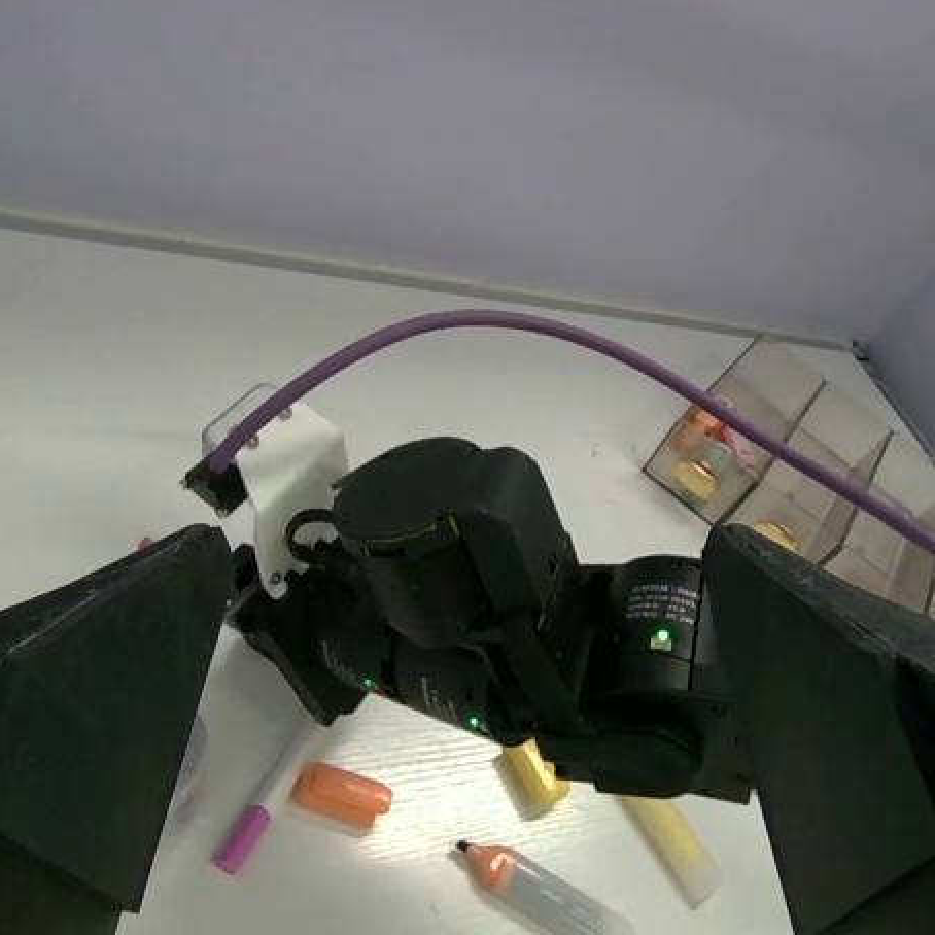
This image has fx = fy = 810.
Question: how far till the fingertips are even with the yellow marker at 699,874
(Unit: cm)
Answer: around 1.7 centimeters

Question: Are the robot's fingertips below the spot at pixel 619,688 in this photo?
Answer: no

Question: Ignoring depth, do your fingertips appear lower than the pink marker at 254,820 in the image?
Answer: no

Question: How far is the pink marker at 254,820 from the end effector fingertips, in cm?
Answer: around 30.7 centimeters

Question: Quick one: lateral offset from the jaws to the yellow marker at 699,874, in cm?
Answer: 12.1 centimeters right

